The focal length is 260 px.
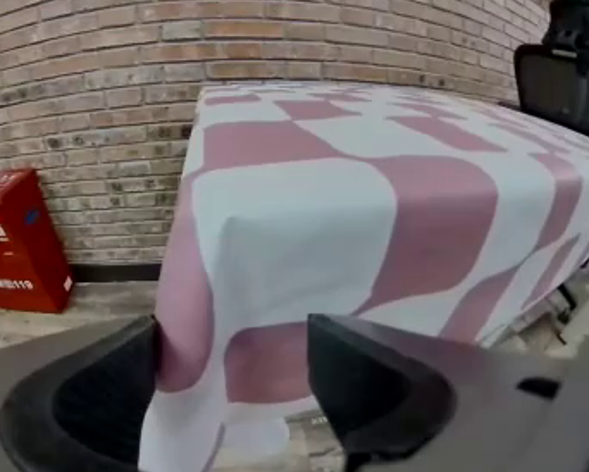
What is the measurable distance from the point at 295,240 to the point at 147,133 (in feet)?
2.618

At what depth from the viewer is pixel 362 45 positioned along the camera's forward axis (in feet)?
2.374

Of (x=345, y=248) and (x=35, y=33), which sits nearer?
(x=345, y=248)

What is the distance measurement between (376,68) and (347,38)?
0.148 meters

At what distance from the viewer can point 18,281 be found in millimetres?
620

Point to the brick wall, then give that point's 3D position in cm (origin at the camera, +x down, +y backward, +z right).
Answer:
[116, 6], at (-62.9, -43.1, -46.4)

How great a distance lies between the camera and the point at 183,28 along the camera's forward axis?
0.536 meters

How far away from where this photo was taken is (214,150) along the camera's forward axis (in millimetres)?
116

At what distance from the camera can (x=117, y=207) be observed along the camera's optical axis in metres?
0.782

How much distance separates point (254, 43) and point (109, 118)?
503 millimetres

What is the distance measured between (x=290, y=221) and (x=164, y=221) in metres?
0.910

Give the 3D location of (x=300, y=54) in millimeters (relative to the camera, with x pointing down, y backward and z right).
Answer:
(-548, -685, 41)

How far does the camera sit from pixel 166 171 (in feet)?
2.511

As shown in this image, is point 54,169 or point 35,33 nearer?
point 35,33

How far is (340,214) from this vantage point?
9.6 centimetres

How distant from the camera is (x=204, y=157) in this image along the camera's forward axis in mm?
117

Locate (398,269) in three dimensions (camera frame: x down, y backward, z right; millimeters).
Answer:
(15, -117, 46)

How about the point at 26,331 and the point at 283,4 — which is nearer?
the point at 283,4
